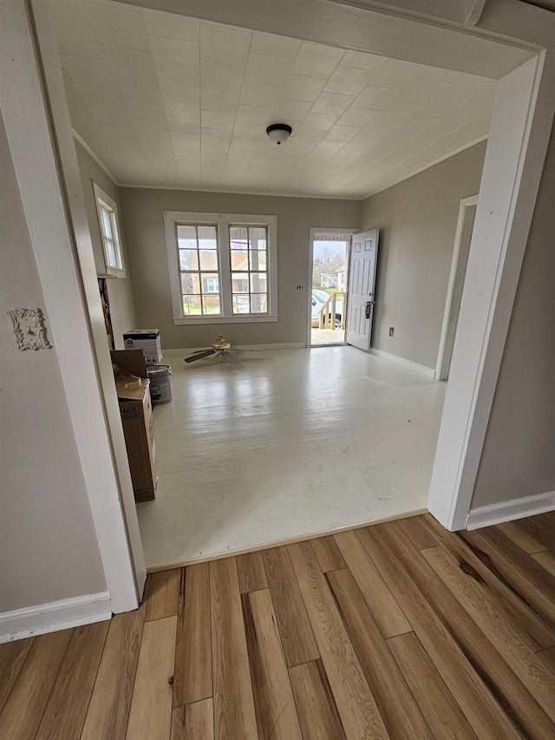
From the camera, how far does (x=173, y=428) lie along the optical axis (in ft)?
8.59

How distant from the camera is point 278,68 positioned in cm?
195

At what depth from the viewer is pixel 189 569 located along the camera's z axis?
134 centimetres

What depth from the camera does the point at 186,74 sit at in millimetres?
2008

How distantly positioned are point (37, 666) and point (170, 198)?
5.24m

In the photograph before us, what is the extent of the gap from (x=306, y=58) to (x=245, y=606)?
117 inches

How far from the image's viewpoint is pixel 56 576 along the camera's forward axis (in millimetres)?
1067

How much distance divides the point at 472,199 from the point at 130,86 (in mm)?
3247

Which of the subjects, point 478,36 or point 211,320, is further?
point 211,320

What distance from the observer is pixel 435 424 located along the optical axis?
2654 millimetres

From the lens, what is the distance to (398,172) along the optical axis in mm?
3930

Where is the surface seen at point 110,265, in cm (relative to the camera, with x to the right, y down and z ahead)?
(-211, -133, 379)

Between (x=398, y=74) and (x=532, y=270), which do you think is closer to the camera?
(x=532, y=270)

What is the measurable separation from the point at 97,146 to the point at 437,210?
12.6ft

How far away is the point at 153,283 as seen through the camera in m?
4.89

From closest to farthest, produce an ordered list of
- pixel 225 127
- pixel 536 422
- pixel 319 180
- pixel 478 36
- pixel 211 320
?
pixel 478 36, pixel 536 422, pixel 225 127, pixel 319 180, pixel 211 320

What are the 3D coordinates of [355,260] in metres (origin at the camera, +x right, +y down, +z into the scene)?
(1.36, -1.91, 5.24)

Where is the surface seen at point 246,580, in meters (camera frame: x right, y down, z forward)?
(-0.13, 0.90, 1.28)

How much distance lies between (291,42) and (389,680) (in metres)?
3.00

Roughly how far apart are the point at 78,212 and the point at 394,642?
1.72 metres

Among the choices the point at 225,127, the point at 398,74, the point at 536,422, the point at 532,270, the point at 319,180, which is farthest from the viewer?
the point at 319,180

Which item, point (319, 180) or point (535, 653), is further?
point (319, 180)

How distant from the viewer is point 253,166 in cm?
373
